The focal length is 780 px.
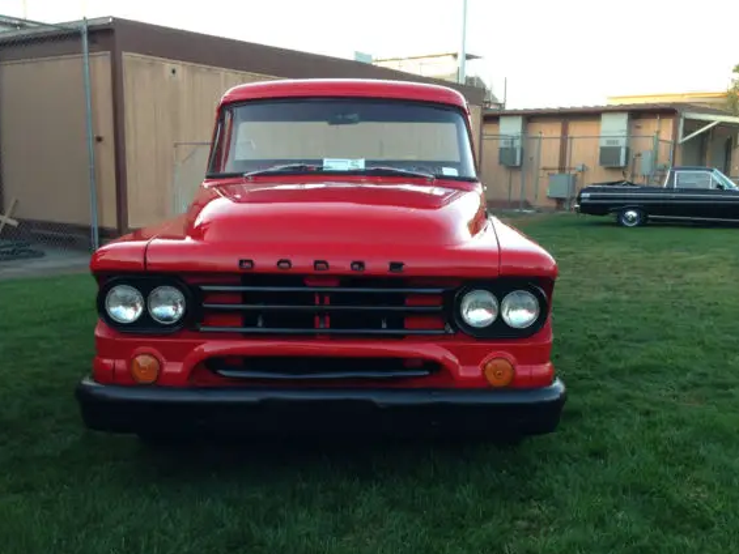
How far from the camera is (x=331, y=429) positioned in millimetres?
3013

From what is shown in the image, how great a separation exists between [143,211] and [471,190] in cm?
895

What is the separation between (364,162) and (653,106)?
21546 millimetres

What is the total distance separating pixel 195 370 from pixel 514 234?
1.54 metres

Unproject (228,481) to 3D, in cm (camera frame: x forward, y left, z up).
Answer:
(342, 62, -90)

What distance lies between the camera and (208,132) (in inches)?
528

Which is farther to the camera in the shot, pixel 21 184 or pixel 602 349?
pixel 21 184

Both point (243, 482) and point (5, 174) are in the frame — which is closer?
point (243, 482)

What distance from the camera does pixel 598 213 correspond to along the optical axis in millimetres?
18046

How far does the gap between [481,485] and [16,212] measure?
11.8 m

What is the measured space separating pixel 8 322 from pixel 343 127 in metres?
3.77

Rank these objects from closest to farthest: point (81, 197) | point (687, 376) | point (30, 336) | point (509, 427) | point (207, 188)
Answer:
point (509, 427), point (207, 188), point (687, 376), point (30, 336), point (81, 197)

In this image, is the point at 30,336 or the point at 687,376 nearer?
the point at 687,376

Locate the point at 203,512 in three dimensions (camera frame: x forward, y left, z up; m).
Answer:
(3.11, 0.67, -0.95)

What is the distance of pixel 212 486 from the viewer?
3.37 meters

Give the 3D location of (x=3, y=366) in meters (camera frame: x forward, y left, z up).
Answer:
(5.25, 2.48, -0.61)

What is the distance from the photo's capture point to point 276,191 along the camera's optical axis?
12.4 feet

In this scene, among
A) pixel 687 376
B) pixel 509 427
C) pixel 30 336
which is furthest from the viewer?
pixel 30 336

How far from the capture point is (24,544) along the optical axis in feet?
9.34

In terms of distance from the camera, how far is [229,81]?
1357 centimetres

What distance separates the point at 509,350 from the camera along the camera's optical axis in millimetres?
3124

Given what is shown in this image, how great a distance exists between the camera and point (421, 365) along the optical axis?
3155 millimetres

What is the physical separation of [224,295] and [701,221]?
1756 cm
